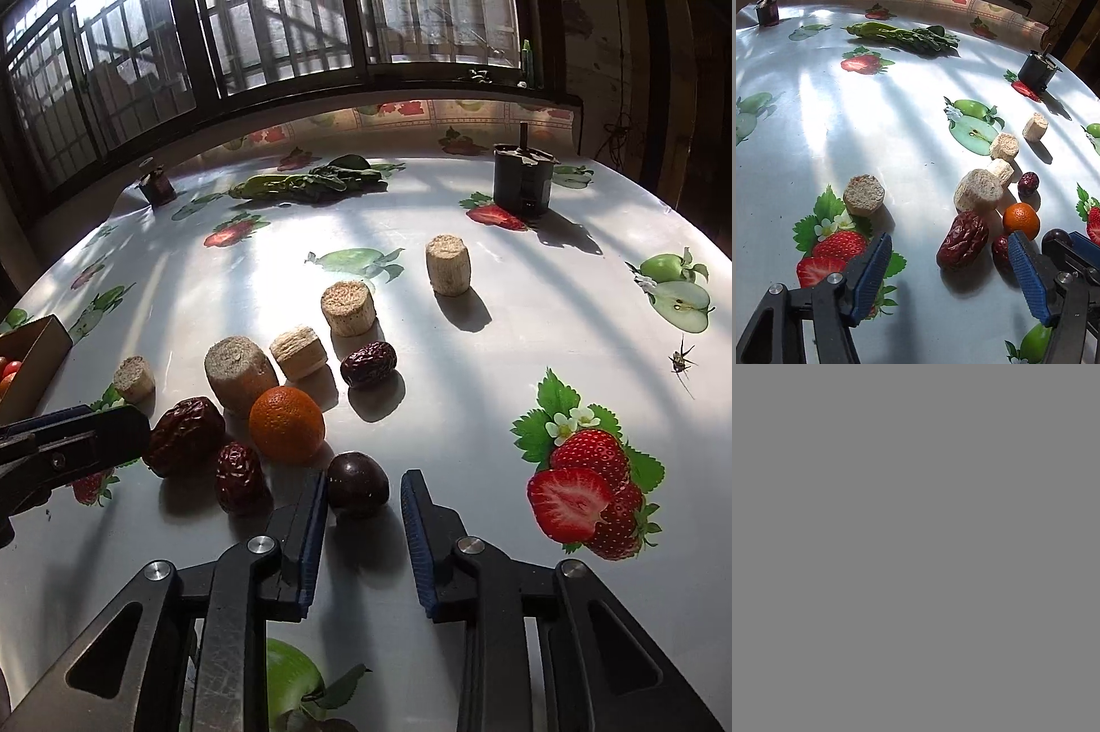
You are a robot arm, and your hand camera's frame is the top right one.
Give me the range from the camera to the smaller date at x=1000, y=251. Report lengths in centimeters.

Looks like 14.1 cm.

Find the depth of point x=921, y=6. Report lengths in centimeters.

Roughly 40.4 cm.

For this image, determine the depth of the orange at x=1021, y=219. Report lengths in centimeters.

14.5 cm.

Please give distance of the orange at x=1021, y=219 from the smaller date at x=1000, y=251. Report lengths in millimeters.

~28 mm

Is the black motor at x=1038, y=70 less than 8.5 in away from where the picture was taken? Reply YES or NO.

NO

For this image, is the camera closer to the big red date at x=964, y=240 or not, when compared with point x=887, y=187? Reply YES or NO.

YES

